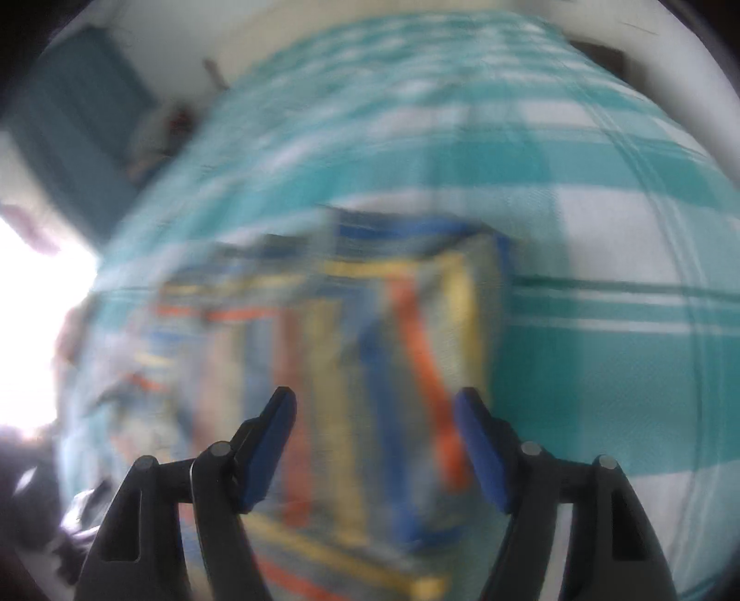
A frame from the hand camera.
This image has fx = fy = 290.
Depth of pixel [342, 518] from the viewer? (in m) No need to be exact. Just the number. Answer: 0.11
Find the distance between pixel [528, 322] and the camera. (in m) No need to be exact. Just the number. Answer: 0.12
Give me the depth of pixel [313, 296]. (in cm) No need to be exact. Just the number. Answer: 17
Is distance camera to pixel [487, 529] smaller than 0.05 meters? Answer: no
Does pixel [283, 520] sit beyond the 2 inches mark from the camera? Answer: yes
